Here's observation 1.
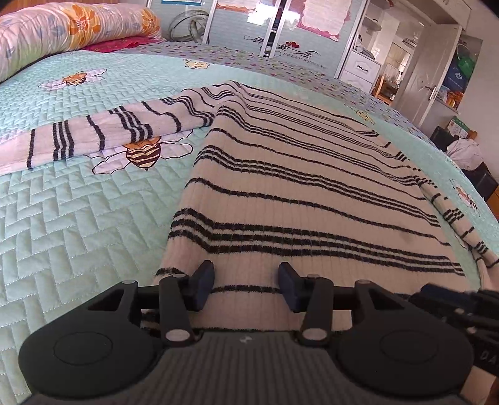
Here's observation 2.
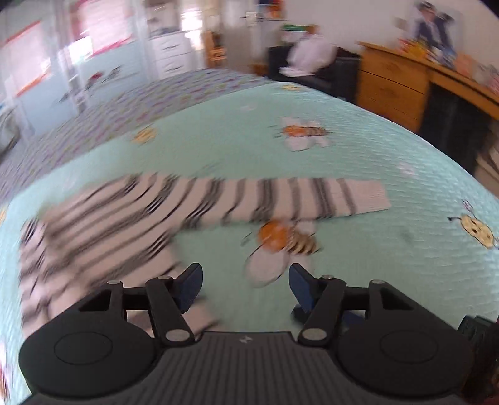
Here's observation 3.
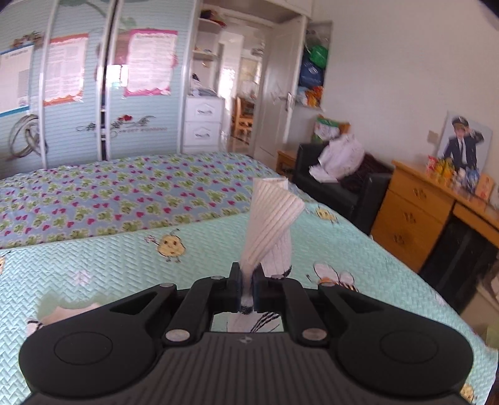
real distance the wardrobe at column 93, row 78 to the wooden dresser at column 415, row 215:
253 centimeters
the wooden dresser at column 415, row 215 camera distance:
103 centimeters
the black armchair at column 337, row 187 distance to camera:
146 centimeters
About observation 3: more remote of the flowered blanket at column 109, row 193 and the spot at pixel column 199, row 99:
the spot at pixel column 199, row 99
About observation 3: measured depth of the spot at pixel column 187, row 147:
212 centimeters
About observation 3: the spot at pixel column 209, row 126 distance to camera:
214 centimeters
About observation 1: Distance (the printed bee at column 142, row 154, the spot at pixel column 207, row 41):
230 centimeters
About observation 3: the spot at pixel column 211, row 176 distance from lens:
106 centimeters
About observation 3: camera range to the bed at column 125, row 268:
50 centimeters
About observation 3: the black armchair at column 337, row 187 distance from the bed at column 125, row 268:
136 centimeters
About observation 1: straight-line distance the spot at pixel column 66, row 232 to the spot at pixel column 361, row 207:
28 centimeters
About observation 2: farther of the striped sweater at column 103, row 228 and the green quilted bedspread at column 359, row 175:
the green quilted bedspread
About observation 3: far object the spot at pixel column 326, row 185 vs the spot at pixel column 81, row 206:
the spot at pixel column 326, row 185
